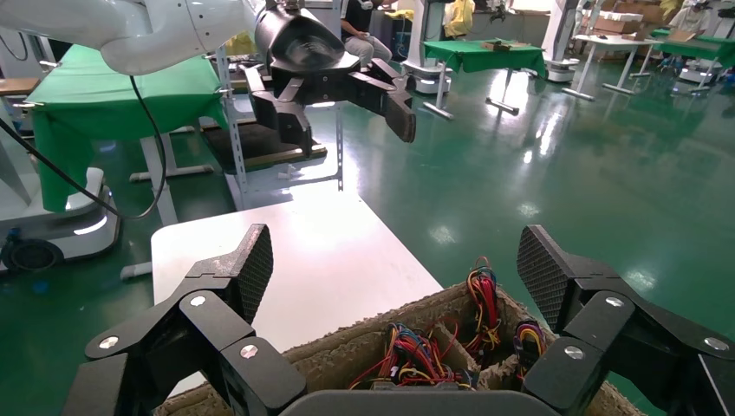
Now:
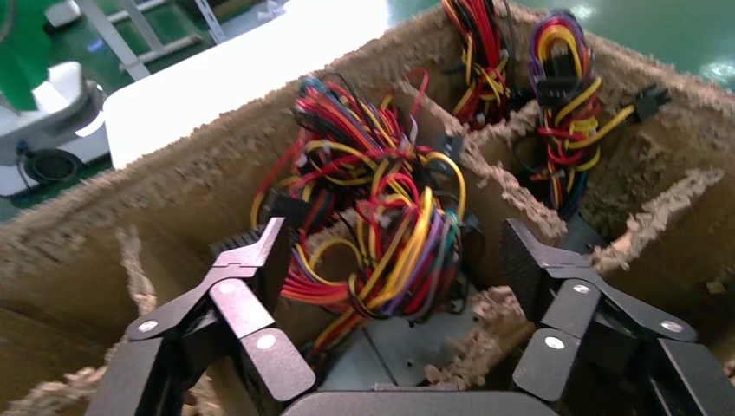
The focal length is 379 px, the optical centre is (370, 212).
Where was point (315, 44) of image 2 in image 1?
[340, 230]
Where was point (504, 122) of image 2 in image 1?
[498, 365]
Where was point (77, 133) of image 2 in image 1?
[76, 231]
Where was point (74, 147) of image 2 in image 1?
[64, 243]
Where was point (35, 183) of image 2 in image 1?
[4, 268]
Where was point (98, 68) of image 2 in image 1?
[109, 171]
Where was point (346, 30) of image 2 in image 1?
[364, 224]
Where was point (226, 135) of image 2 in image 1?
[342, 342]
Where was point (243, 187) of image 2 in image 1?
[337, 373]
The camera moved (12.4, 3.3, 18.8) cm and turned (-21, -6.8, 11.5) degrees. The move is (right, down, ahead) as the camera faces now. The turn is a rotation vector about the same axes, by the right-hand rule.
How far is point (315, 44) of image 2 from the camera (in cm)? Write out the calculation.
In image 1: (340, 230)
Lens distortion: small
Without the rotation = (340, 230) rotated by (21, 6.8, -11.5) degrees = (375, 89)
Shift in x = 375 - 315 = 60 px
Pixels from centre = 375 - 370 = 5 px
Depth = (focal length * move right - pixels from centre * move ahead) / shift = (379 * 12.4 - 5 * 18.8) / 60 = (4699.6 - 94) / 60 = 4605.6 / 60 = 76.8 cm
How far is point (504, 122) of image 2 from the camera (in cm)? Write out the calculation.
In image 1: (498, 365)
Lens distortion: small
Without the rotation = (498, 365) rotated by (21, 6.8, -11.5) degrees = (555, 191)
Shift in y = 191 - 122 = 69 px
Pixels from centre = 191 - 212 = -21 px
Depth = (focal length * move down - pixels from centre * move ahead) / shift = (379 * 3.3 - (-21) * 18.8) / 69 = (1250.7 - (-394.8)) / 69 = 1645.5 / 69 = 23.8 cm
